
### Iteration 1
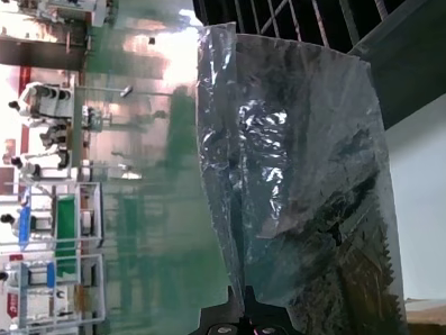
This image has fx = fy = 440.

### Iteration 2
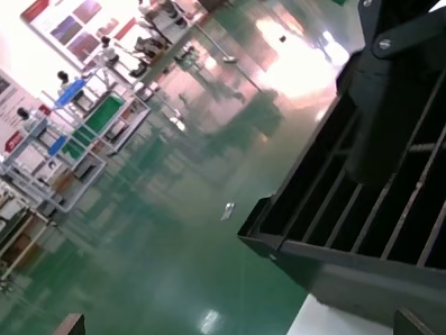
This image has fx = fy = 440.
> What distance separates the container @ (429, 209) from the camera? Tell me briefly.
Approximately 0.42 m.
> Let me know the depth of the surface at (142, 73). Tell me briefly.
4.79 m from the camera.
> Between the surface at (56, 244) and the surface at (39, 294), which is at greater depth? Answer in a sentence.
The surface at (56, 244) is further.
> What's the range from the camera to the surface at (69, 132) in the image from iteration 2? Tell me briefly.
Roughly 6.34 m.
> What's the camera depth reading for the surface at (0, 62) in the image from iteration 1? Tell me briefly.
Approximately 6.84 m.
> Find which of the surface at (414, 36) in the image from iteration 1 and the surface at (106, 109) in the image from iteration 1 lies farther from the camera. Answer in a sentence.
The farther one is the surface at (106, 109) in the image from iteration 1.
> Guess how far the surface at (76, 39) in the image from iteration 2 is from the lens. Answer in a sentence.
It's 6.85 m away.
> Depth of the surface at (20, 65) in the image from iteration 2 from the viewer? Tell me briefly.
Close to 6.68 m.
